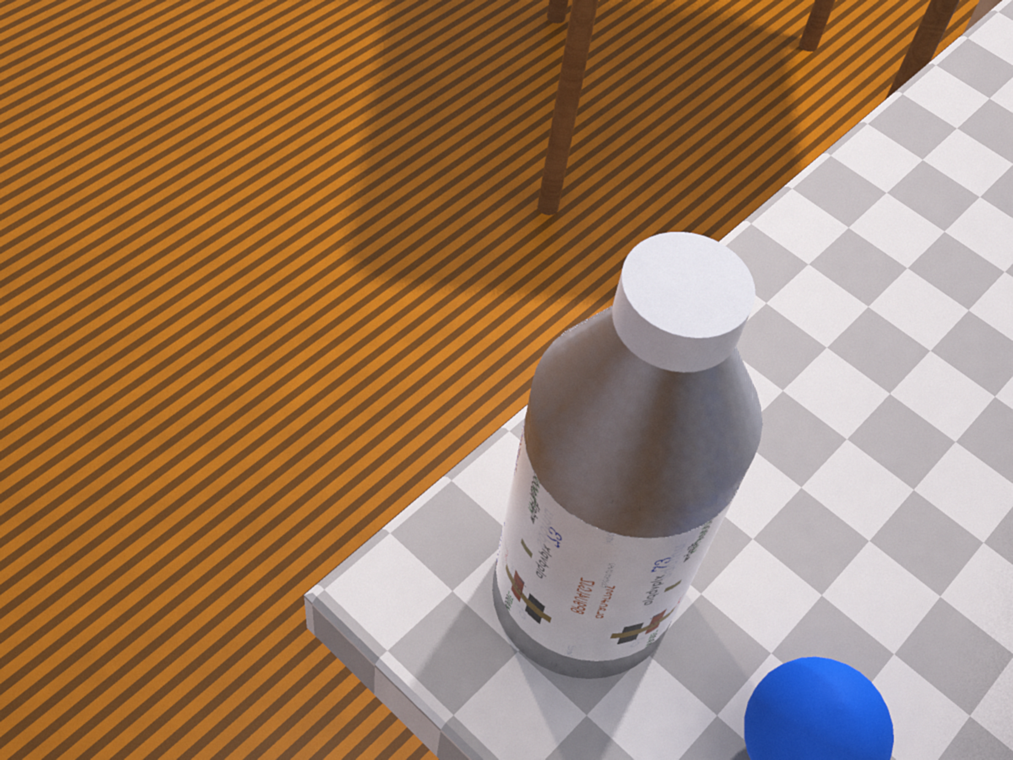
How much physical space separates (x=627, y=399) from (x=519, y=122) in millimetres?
1463

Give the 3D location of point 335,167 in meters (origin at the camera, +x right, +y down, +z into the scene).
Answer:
(-0.224, -0.278, 1.626)

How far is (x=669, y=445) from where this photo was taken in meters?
0.291

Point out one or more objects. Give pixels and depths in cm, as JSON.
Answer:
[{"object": "bottle", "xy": [628, 460], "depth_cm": 29.4}]

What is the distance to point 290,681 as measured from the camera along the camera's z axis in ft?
4.036

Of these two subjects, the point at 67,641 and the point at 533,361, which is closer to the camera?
the point at 67,641

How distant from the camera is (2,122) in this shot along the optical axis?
5.299ft

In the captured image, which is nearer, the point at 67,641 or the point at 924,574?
the point at 924,574

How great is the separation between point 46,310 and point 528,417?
4.146 ft

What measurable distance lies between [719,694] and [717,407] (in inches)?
5.44

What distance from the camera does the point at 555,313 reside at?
152.4 cm

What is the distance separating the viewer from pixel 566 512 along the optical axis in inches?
12.39

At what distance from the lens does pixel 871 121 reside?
1.806 ft

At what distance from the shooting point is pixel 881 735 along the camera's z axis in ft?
1.148

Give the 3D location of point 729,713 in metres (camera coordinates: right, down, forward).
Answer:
(0.070, 0.104, 0.389)

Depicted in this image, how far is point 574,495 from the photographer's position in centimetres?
30.7

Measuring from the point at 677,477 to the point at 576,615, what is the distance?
0.076m

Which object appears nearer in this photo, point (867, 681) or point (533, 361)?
point (867, 681)
